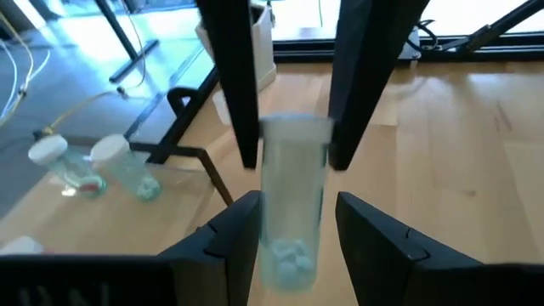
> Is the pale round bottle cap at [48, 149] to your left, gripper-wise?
Yes
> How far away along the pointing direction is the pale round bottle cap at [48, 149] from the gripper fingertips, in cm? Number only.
11.7
